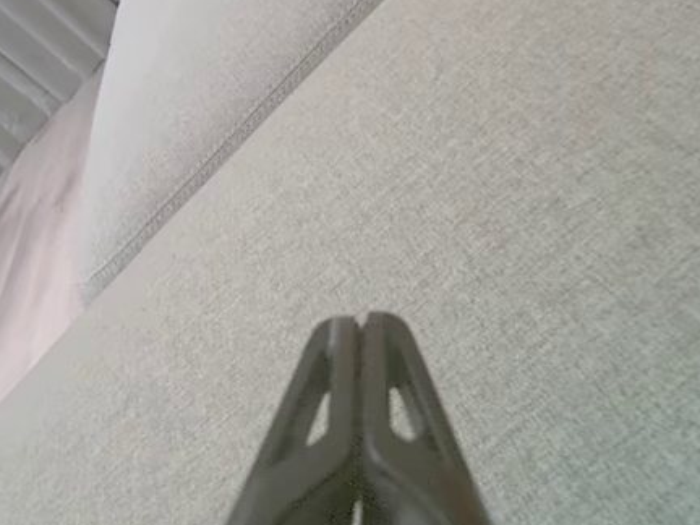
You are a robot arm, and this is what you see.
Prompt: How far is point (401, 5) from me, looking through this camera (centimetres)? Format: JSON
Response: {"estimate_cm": 38.8}

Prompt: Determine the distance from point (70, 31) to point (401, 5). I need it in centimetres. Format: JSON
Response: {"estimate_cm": 355.5}

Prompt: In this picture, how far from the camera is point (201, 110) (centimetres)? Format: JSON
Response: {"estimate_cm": 63.4}

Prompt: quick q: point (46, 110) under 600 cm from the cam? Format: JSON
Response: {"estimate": true}

